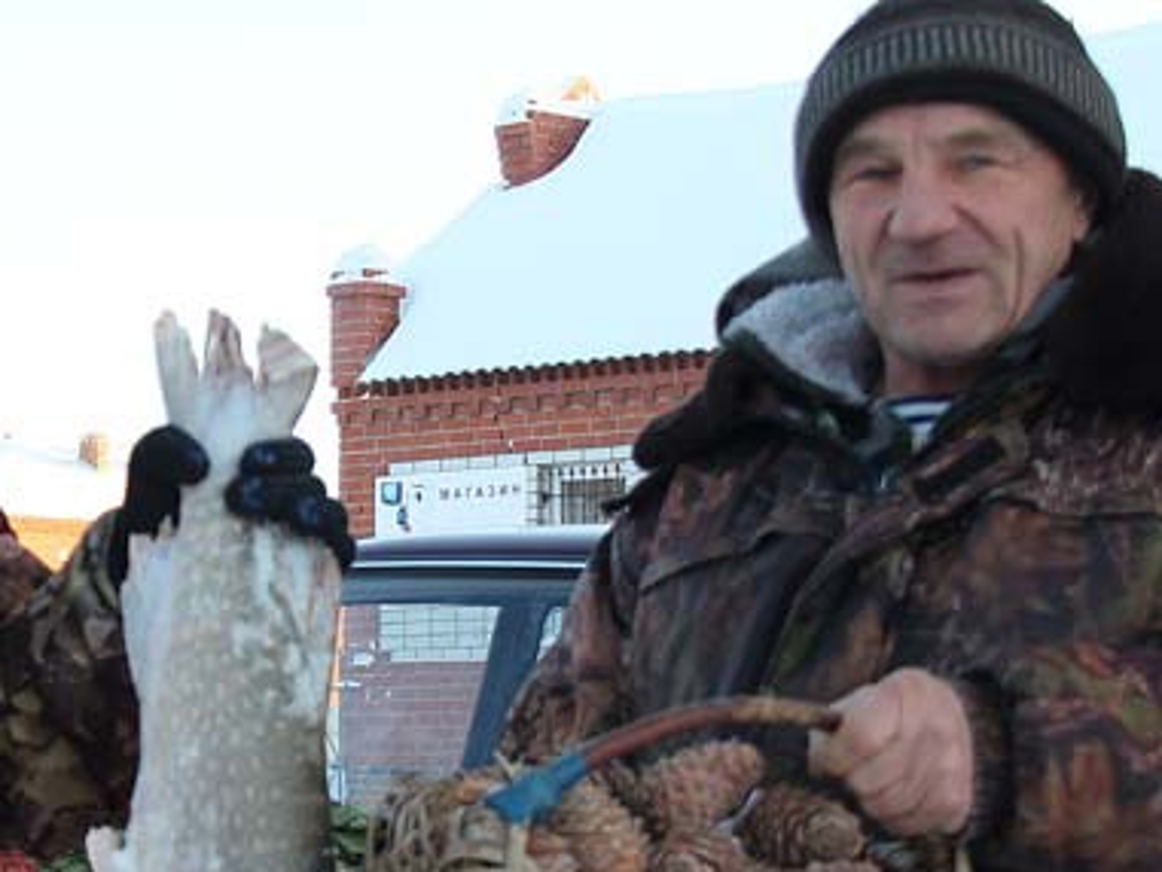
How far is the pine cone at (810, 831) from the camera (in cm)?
220.9
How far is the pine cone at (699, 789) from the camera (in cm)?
225.0
